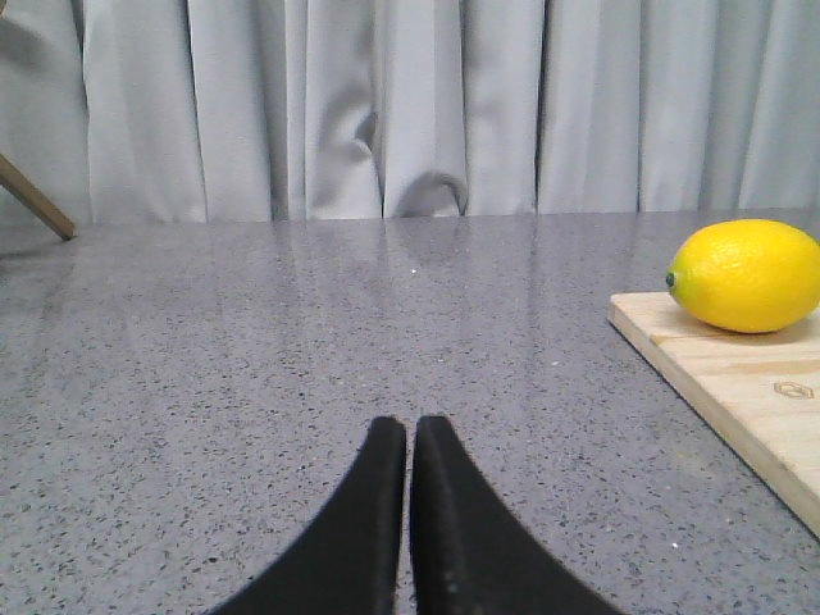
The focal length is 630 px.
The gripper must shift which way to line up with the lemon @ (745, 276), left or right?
right
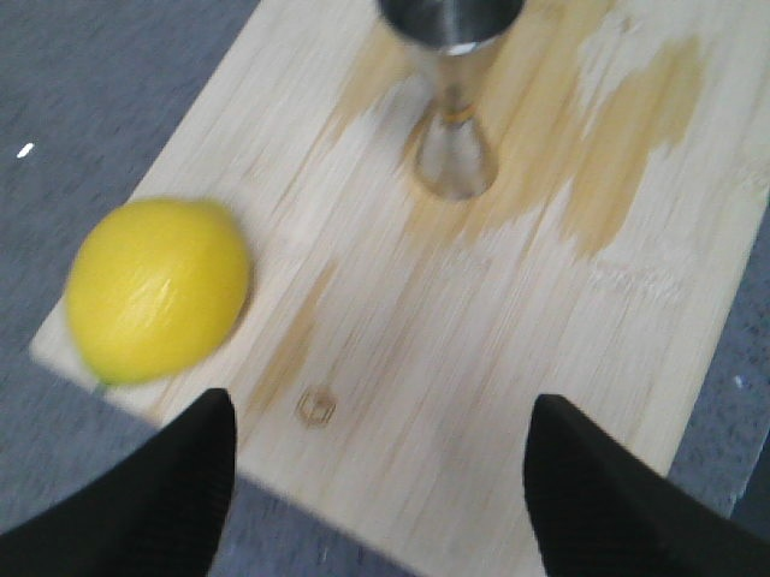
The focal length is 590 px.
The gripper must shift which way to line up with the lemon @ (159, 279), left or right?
left
